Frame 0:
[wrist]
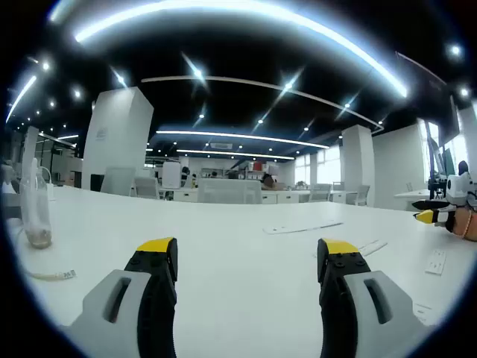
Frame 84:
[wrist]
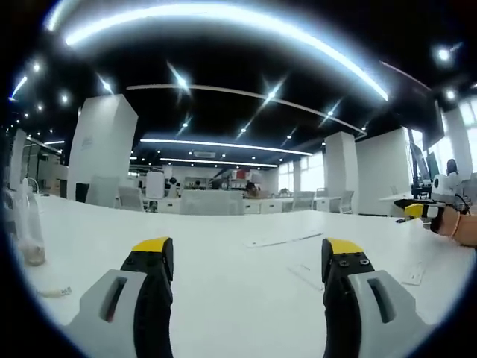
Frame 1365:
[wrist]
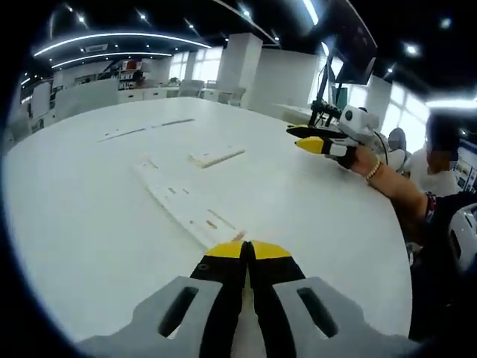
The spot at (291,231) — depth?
I'd estimate 5.8 inches.

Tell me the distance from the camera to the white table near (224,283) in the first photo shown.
The camera is 6.7 inches from the white table near (224,283) in the first photo shown.

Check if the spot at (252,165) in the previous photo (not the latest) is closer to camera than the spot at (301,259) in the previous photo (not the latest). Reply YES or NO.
NO

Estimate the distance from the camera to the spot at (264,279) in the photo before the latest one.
9.3 inches from the camera.

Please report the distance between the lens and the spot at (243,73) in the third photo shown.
Roughly 137.6 inches.

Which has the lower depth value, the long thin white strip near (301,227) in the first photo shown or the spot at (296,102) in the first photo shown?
The long thin white strip near (301,227) in the first photo shown.

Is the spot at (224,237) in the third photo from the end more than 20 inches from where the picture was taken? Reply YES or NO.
NO

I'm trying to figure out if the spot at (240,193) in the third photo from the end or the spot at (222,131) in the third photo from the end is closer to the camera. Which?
The nearer one is the spot at (240,193) in the third photo from the end.

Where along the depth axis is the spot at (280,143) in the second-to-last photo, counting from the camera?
Roughly 212.7 inches from the viewpoint.

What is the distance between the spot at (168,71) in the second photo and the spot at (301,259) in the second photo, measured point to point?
They're about 121.1 inches apart.

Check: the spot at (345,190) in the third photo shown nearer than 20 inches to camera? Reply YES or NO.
YES

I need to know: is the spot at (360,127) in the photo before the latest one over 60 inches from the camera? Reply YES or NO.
YES

